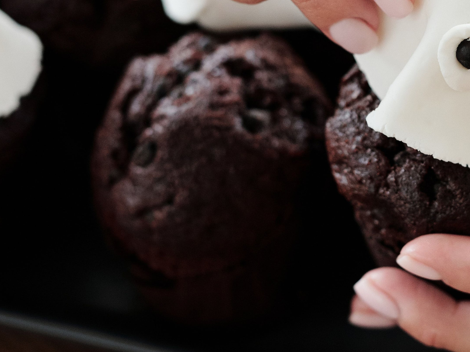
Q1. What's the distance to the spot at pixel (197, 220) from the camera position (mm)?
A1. 407mm.

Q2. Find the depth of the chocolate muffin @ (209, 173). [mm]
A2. 405mm.

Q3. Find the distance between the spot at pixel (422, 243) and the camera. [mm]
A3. 375mm.

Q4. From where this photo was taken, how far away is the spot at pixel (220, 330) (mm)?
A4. 431mm.

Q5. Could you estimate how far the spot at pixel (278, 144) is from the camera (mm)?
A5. 407mm.

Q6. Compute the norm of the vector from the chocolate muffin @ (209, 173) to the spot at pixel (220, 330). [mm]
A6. 49mm.

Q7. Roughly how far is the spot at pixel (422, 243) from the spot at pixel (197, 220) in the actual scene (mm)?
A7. 64mm.

